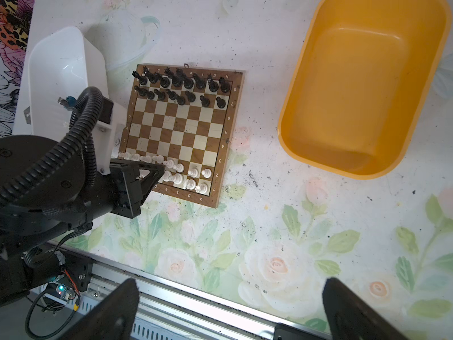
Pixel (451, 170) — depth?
27 cm
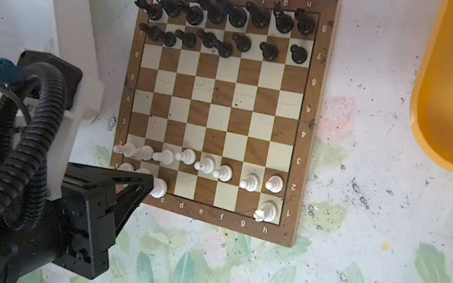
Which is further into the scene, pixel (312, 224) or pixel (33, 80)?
Pixel (312, 224)
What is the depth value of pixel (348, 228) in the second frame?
30 cm
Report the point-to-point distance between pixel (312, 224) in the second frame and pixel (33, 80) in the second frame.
25 cm
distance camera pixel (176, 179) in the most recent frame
38 cm
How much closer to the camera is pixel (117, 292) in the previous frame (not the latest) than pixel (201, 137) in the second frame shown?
29 cm
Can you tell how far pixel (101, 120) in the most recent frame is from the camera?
46 cm
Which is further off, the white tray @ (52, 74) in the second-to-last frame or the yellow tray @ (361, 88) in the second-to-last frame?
The white tray
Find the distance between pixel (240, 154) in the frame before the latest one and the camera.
36 cm
